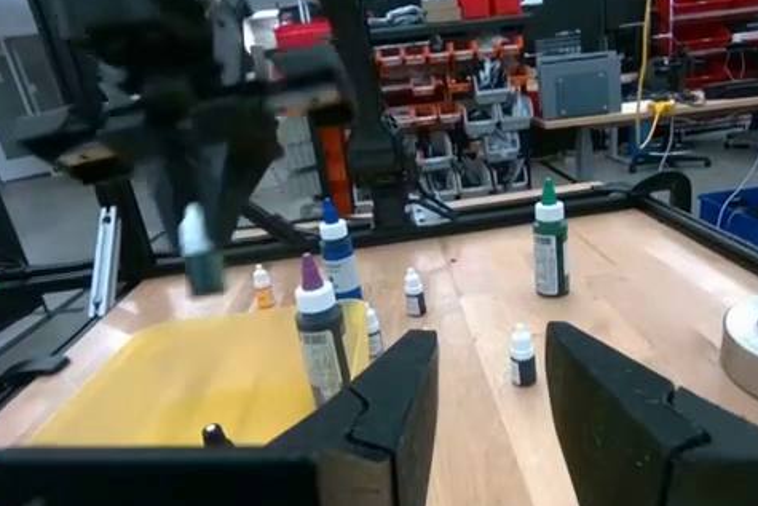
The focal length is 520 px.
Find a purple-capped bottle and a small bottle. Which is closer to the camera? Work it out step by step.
Purple-capped bottle: pixel (321, 316), depth ≈ 35.5 cm
Small bottle: pixel (524, 353), depth ≈ 39.1 cm
Compare the depths: 35.5 < 39.1
Answer: purple-capped bottle
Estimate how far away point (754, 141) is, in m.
3.927
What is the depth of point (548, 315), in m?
0.497
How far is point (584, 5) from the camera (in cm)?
352.3
